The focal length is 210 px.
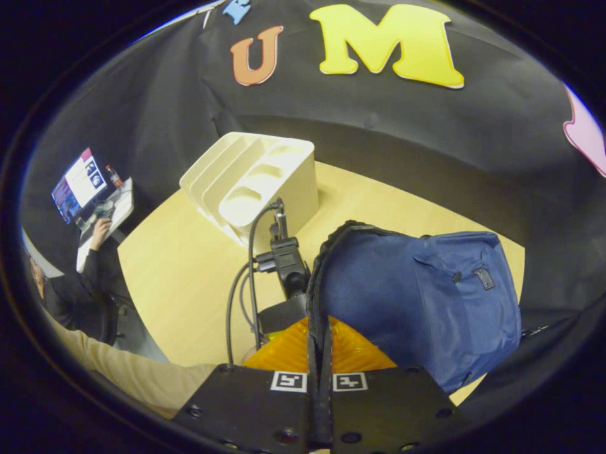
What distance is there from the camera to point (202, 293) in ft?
1.368

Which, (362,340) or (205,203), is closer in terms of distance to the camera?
(362,340)

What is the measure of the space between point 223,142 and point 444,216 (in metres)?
0.665

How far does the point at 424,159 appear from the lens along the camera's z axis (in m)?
0.369

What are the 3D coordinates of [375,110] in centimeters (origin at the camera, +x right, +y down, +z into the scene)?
(15.6, -30.7, 36.1)

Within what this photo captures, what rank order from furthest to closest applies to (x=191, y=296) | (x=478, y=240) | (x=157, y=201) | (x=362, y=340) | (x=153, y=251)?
1. (x=157, y=201)
2. (x=153, y=251)
3. (x=191, y=296)
4. (x=478, y=240)
5. (x=362, y=340)

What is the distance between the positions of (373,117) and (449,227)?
0.349 meters

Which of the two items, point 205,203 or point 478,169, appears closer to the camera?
point 478,169

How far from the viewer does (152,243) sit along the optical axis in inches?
22.20

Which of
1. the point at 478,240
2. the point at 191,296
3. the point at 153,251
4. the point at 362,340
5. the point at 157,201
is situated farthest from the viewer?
the point at 157,201

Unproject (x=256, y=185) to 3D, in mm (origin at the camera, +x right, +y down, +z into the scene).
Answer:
(-95, -95, 389)

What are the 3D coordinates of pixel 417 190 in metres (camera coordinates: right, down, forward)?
(0.296, -0.112, 0.450)

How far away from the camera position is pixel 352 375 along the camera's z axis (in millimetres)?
61

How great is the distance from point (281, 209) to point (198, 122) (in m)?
0.821

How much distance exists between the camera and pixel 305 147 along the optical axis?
0.381 m

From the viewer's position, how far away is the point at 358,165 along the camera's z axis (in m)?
0.529

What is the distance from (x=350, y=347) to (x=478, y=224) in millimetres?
504

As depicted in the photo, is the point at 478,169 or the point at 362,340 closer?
the point at 362,340

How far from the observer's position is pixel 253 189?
1.256 feet

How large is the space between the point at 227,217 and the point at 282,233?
0.125 metres

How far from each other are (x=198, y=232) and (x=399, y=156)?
23.64 inches

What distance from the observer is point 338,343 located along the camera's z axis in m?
0.098

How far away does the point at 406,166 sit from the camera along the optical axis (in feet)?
1.385
